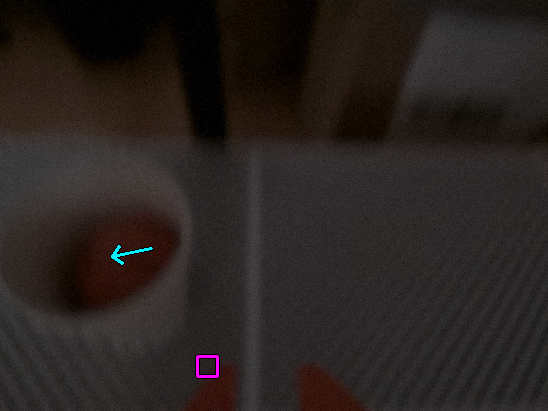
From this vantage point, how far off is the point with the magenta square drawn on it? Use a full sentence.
The point with the magenta square drawn on it appears at a camera distance of 23.3 centimeters.
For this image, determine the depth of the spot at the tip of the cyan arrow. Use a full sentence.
From the lens, the spot at the tip of the cyan arrow is about 21.1 centimeters away.
